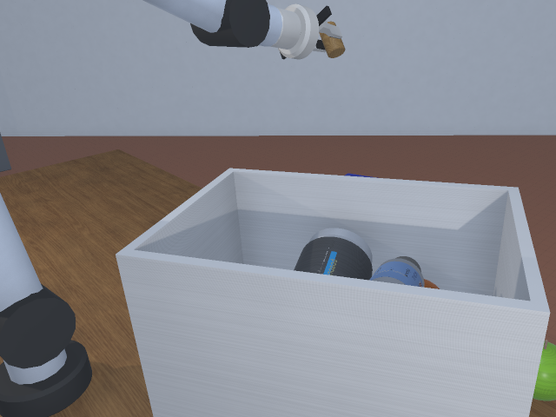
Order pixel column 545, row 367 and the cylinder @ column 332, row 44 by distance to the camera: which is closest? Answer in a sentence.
Pixel column 545, row 367 is closest.
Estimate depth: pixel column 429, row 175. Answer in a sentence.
Pixel column 429, row 175 sits about 277.4 cm away.
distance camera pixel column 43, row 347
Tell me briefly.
Approximately 49.5 cm.
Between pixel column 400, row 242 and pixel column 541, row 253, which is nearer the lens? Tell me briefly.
Pixel column 400, row 242, it seems.
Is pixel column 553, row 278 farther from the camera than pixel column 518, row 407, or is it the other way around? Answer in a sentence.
Pixel column 553, row 278 is the more distant one.
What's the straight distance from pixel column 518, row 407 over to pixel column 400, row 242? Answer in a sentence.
It's about 21.5 cm.
